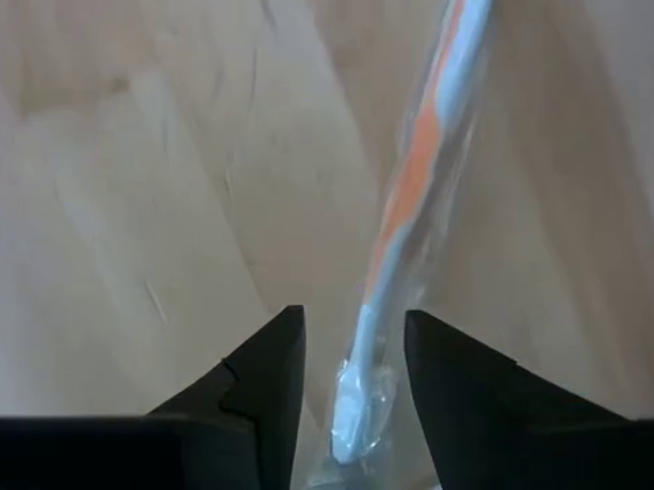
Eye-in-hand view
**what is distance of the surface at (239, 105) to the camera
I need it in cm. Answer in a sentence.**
The camera is 12.8cm from the surface at (239, 105).

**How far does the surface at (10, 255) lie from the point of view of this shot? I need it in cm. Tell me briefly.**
Maybe 12.8cm.

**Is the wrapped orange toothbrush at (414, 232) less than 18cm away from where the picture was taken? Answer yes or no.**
Yes.

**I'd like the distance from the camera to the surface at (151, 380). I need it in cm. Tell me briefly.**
13.6cm.

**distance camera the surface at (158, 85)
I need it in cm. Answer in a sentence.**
I'd estimate 12.5cm.

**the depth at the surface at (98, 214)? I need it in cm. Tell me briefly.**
Somewhere near 12.8cm.

